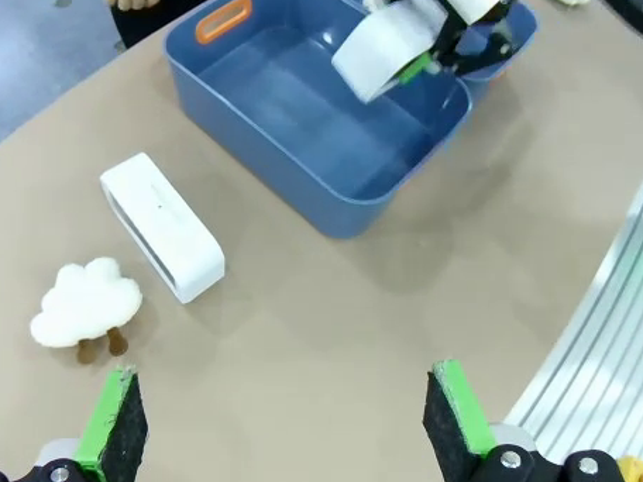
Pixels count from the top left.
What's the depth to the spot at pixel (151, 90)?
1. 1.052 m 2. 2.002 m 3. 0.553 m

3. 0.553 m

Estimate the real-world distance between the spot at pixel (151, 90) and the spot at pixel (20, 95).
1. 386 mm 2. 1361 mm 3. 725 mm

2. 1361 mm

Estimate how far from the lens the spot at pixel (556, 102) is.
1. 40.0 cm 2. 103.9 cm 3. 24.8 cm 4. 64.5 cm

4. 64.5 cm

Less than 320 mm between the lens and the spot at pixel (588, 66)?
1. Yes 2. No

2. No

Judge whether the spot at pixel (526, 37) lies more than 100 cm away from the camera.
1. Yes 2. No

2. No

